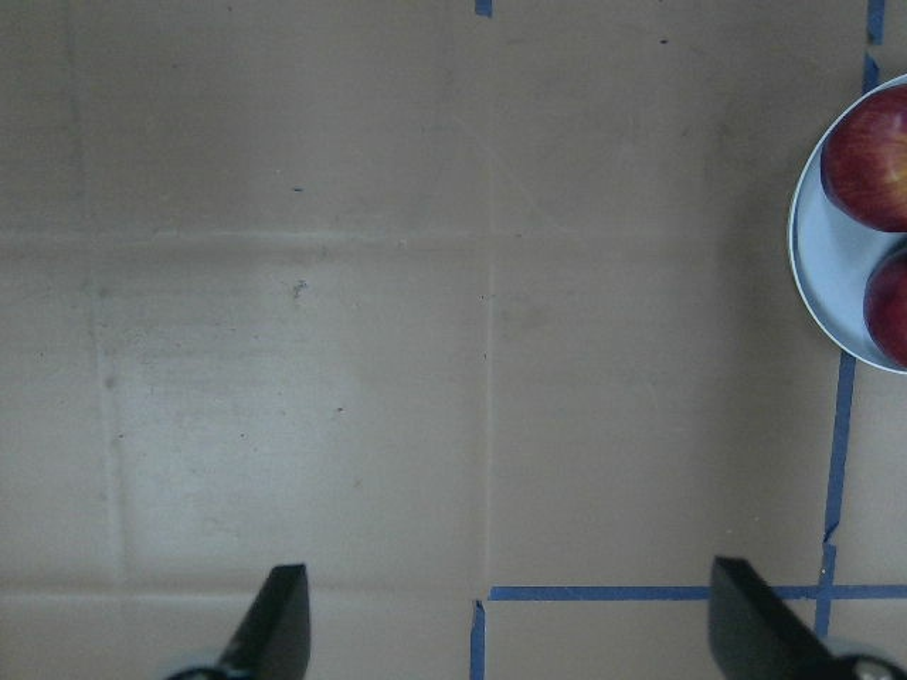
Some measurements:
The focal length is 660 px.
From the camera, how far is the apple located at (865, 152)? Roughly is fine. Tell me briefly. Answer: The distance between the lens and the apple located at (865, 152) is 13 inches.
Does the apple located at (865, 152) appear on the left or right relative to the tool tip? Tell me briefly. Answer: In this image, the apple located at (865, 152) sits on the gripper's right.
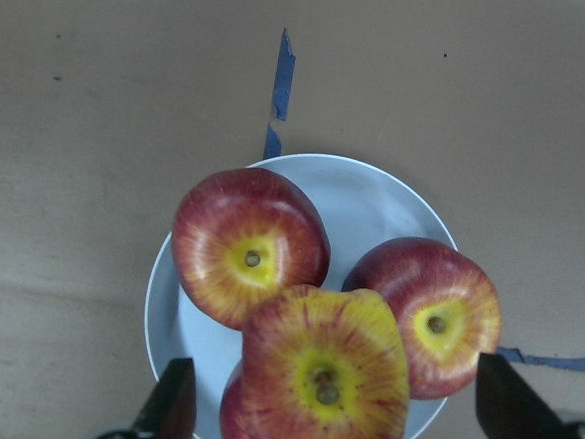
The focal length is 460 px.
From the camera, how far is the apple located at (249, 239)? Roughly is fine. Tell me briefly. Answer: The distance between the lens and the apple located at (249, 239) is 8 inches.
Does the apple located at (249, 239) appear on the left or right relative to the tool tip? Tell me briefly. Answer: In this image, the apple located at (249, 239) sits on the gripper's left.
